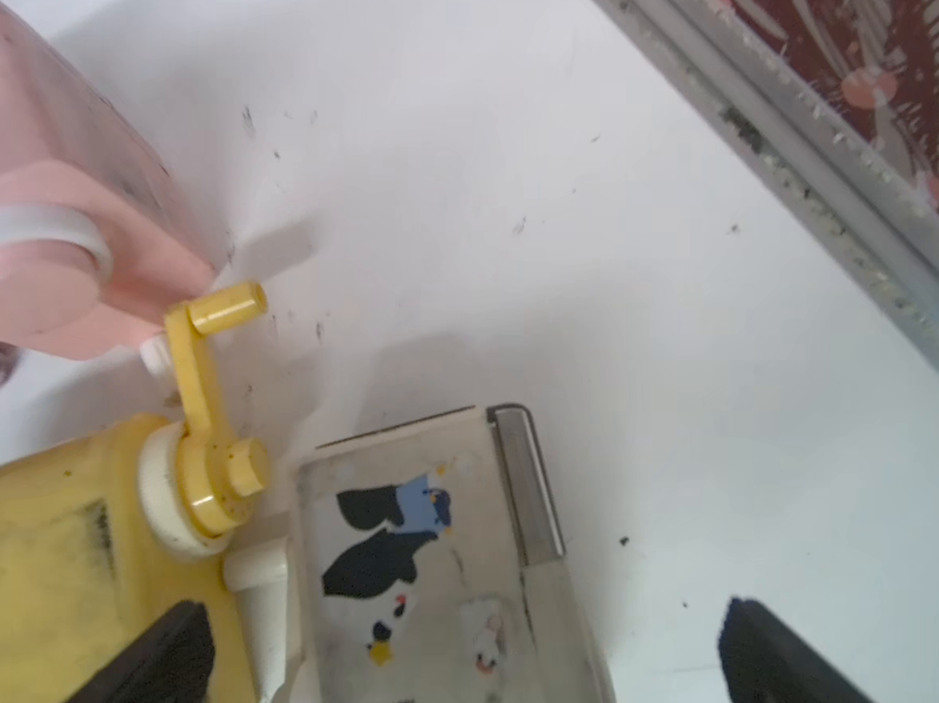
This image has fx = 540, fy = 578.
forward fingertip travel left to the cream panda-print pencil sharpener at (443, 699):
0.7 cm
shift to point the fingers at the cream panda-print pencil sharpener:
left 0.6 cm / down 3.0 cm
